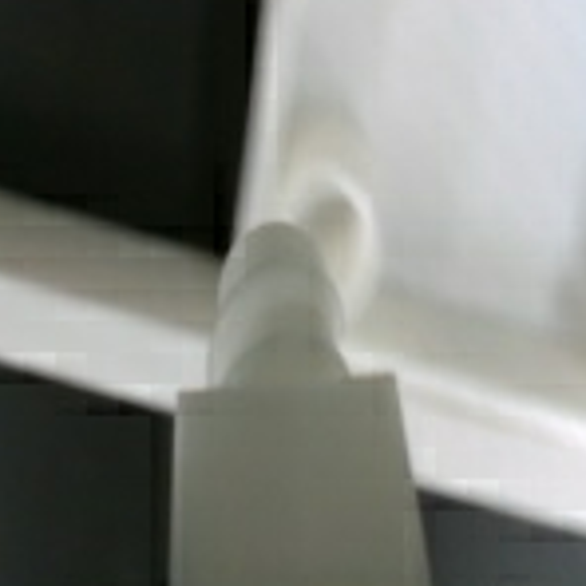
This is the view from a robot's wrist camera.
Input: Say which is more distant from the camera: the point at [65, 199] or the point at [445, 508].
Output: point at [445, 508]
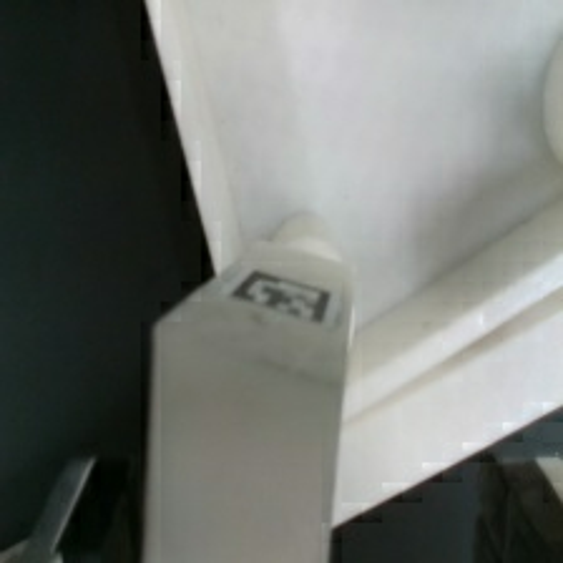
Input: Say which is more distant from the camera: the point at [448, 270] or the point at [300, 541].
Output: point at [448, 270]
